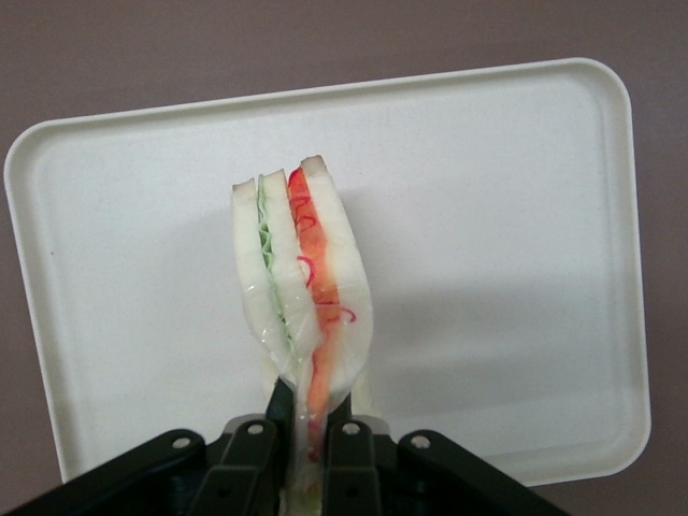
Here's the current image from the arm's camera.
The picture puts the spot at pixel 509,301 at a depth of 27 centimeters.
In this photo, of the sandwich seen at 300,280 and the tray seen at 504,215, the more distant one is the tray.
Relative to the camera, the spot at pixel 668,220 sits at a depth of 27 centimeters.
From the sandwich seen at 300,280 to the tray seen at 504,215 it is 18 centimeters.
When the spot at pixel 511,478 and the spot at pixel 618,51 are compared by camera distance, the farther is the spot at pixel 618,51.
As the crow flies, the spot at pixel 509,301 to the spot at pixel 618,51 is 17 centimeters.
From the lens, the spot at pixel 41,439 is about 27 centimeters away.
